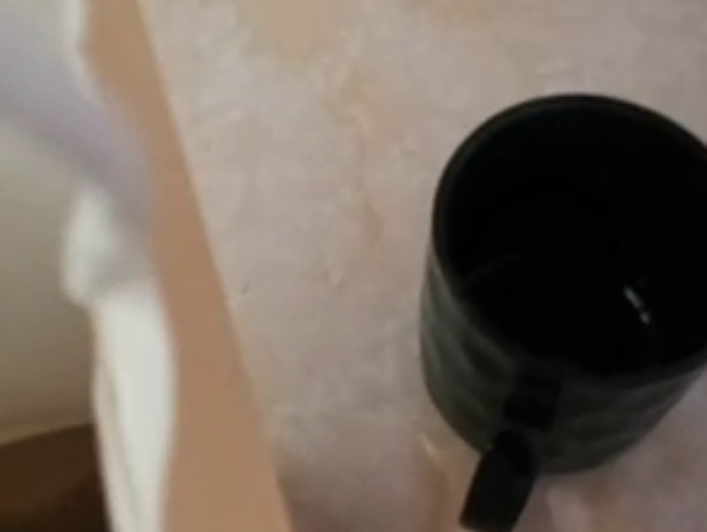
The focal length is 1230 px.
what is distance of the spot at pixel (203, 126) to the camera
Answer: around 17.1 in
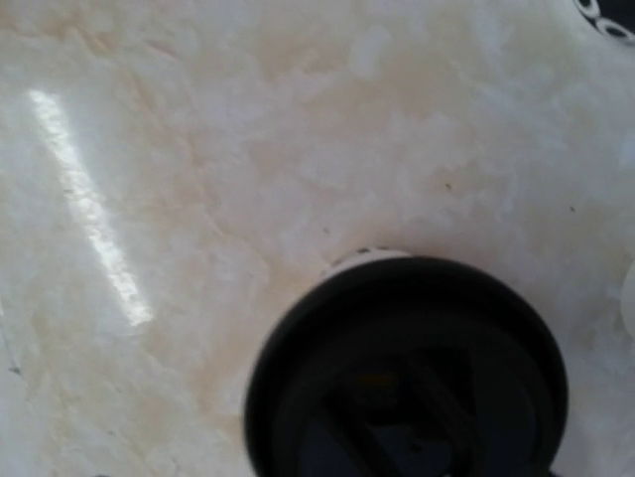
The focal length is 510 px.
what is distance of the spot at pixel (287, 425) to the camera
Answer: around 4.6 in
